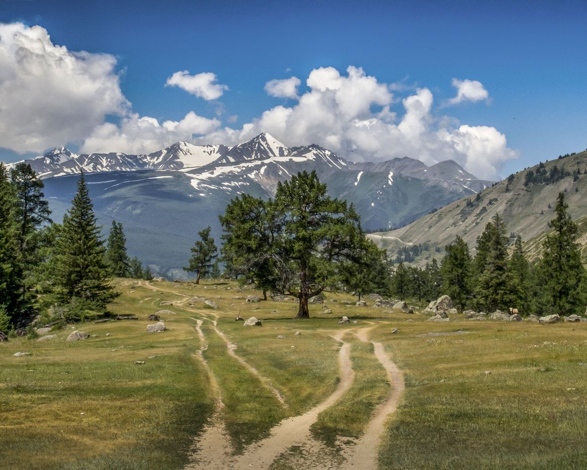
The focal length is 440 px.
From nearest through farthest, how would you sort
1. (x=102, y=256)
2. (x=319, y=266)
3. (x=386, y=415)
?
(x=386, y=415) → (x=319, y=266) → (x=102, y=256)

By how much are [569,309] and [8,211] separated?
97569 mm

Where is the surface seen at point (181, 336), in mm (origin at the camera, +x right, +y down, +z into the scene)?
(-12009, 10873, 46688)

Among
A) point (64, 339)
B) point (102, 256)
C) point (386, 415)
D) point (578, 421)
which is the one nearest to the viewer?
point (578, 421)

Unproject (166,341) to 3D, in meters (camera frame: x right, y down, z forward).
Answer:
(-12.63, 10.57, 43.25)

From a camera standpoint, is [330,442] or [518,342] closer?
[330,442]

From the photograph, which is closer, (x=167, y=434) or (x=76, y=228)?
(x=167, y=434)

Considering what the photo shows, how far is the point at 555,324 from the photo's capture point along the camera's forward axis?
46.9 meters

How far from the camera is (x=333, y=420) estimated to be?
19641 millimetres

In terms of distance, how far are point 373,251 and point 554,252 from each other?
39.8 m

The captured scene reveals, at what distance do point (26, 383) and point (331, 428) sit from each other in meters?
16.3

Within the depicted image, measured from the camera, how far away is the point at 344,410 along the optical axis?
20891 mm

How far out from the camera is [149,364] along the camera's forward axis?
29359 mm

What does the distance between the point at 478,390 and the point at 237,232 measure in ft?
151

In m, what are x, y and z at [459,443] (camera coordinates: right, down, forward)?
(6.00, 7.56, 15.80)

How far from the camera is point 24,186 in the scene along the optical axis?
75312 mm

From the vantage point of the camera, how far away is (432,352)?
33.9 metres

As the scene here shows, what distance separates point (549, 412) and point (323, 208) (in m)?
46.4

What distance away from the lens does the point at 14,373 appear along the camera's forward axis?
2580cm

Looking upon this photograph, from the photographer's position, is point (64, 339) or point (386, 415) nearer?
point (386, 415)

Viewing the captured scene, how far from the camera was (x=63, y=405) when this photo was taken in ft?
64.0

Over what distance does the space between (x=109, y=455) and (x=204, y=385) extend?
35.9 feet

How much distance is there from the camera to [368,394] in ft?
77.7
